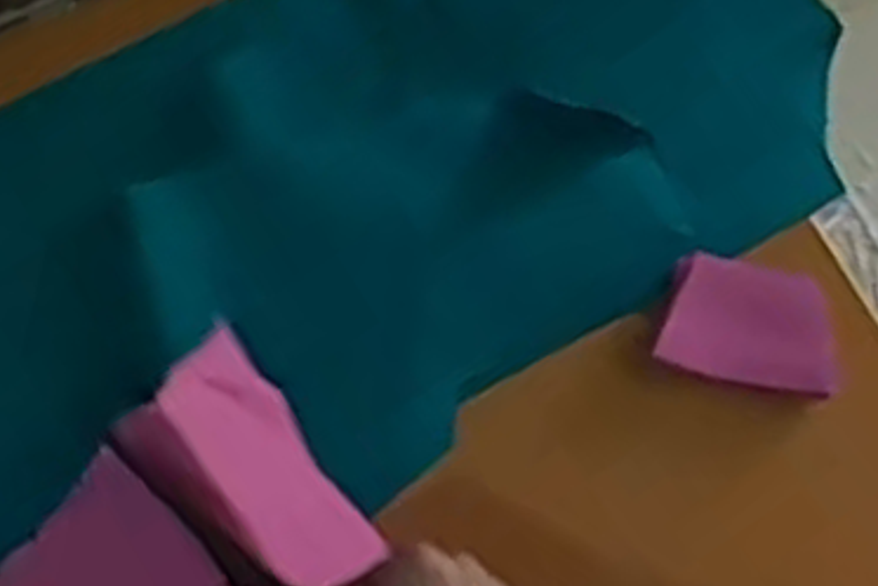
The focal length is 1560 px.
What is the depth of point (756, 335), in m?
0.698
